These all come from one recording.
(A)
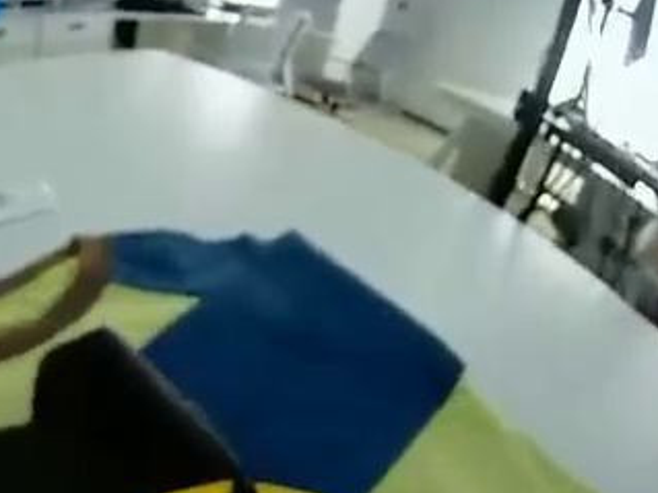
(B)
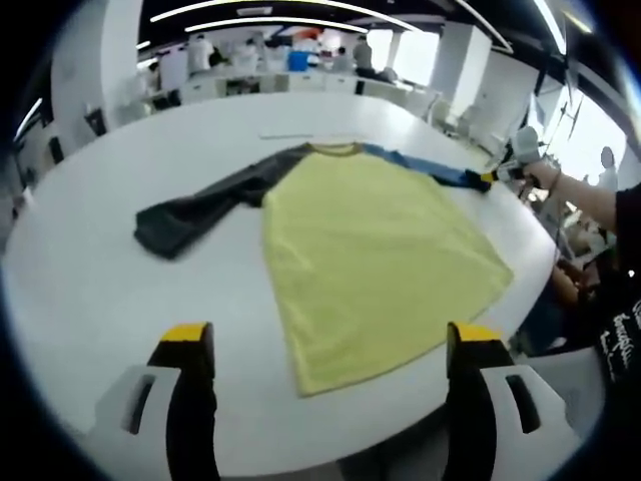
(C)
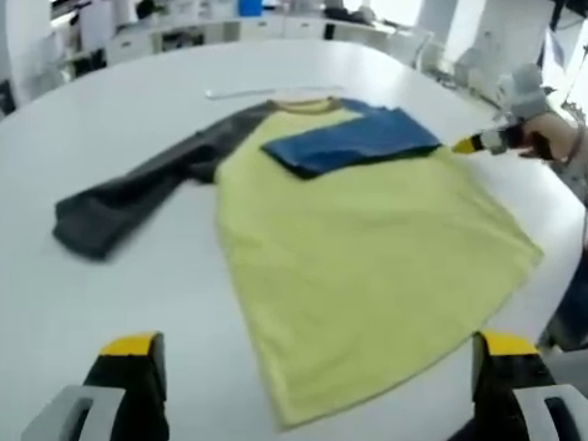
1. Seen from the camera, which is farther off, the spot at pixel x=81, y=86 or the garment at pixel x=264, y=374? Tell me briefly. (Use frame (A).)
The spot at pixel x=81, y=86 is further.
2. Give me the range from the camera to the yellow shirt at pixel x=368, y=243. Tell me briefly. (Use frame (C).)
Its depth is about 238 millimetres.
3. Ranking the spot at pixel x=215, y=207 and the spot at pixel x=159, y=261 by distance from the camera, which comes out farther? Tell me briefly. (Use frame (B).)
The spot at pixel x=215, y=207, it's more distant.
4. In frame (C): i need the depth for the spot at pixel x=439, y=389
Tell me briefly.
About 147 millimetres from the camera.
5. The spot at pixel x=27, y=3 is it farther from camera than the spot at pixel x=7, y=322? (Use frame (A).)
yes
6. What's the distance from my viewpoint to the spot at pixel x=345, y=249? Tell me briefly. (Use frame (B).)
Somewhere near 259 millimetres.
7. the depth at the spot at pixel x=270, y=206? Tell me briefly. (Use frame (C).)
About 262 millimetres from the camera.
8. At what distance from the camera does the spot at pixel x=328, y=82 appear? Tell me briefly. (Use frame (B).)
The spot at pixel x=328, y=82 sits about 1884 millimetres away.
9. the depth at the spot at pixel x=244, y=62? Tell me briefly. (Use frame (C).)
Estimated at 617 millimetres.
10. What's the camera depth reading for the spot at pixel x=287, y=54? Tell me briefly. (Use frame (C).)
Maybe 706 millimetres.
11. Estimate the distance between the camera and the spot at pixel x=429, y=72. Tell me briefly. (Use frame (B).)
About 3318 millimetres from the camera.
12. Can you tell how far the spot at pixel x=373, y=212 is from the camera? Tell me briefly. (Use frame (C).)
Approximately 265 millimetres.
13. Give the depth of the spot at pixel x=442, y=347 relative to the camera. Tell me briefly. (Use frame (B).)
Close to 186 millimetres.
